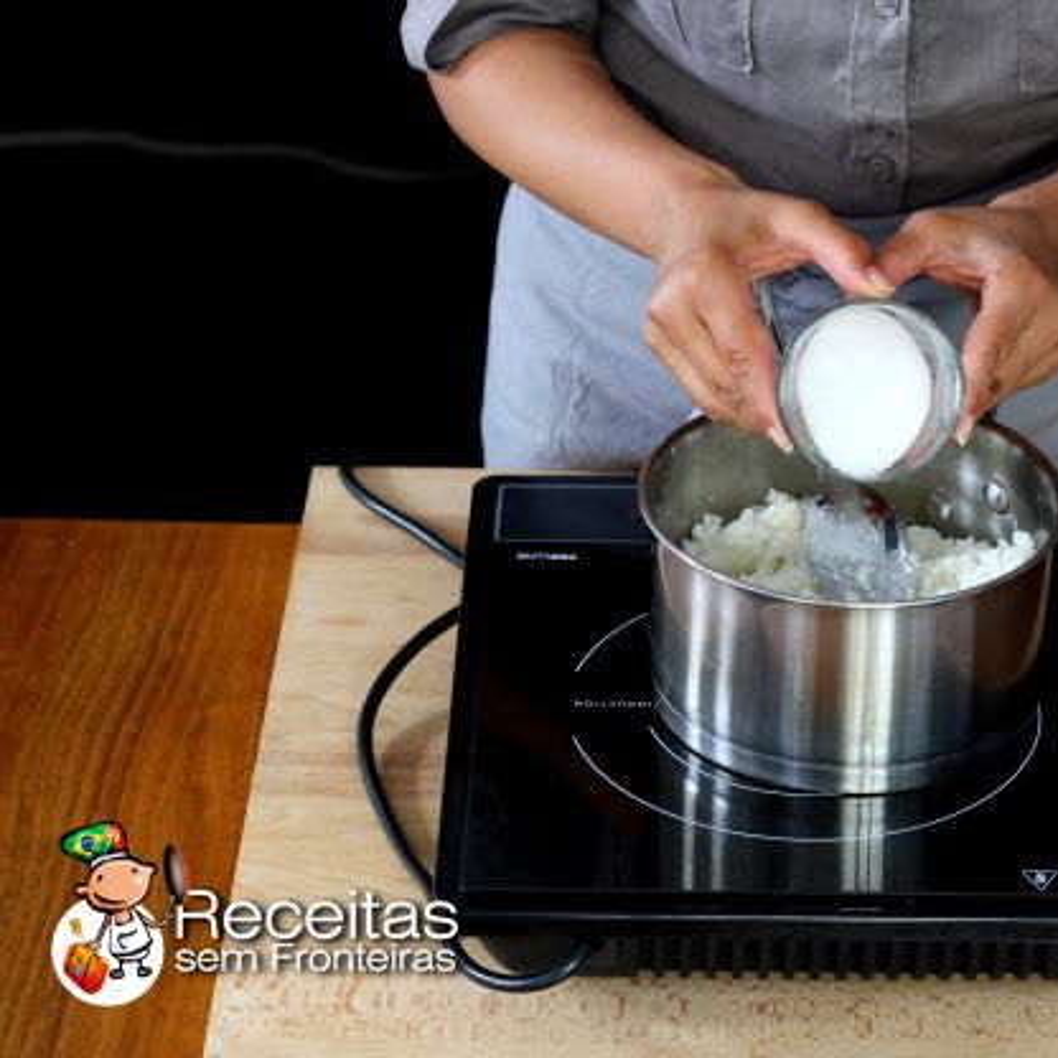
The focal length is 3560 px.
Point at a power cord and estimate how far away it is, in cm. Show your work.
Pixel: (375, 779)
Edge pixels: (349, 464), (492, 988)
Size in pixels = √((492 − 349)² + (988 − 464)²) = 543 px
Physical size ≈ 21.6 cm
Distance from the camera = focal length × physical size ÷ size in pixels = 3560 × 21.6 ÷ 543 = 141.6 cm
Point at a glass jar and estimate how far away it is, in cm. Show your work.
Pixel: (871, 390)
Edge pixels: (782, 415), (962, 364)
Size in pixels = √((962 − 782)² + (415 − 364)²) = 187 px
Physical size ≈ 7.6 cm
Distance from the camera = focal length × physical size ÷ size in pixels = 3560 × 7.6 ÷ 187 = 144.7 cm
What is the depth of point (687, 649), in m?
1.45
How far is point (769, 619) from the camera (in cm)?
140.1
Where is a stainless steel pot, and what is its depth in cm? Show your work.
Pixel: (848, 654)
Edge pixels: (654, 634), (1041, 614)
Size in pixels = √((1041 − 654)² + (634 − 614)²) = 388 px
Physical size ≈ 15.7 cm
Distance from the camera = focal length × physical size ÷ size in pixels = 3560 × 15.7 ÷ 388 = 144.1 cm
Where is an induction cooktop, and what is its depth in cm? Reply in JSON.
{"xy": [748, 843], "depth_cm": 142.5}
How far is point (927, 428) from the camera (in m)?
1.46
